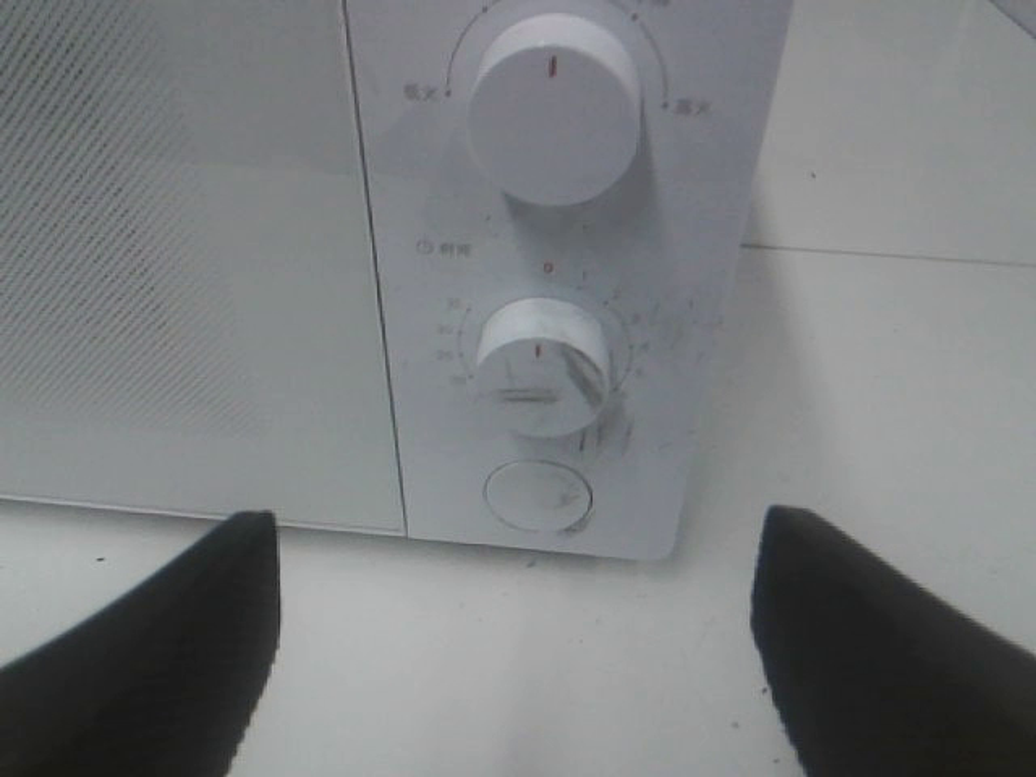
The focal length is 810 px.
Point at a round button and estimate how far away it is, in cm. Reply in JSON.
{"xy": [534, 494], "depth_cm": 26.6}
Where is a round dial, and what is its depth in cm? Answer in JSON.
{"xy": [556, 97], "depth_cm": 16.4}
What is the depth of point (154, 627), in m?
0.084
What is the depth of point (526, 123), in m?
0.168
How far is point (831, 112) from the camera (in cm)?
64.2
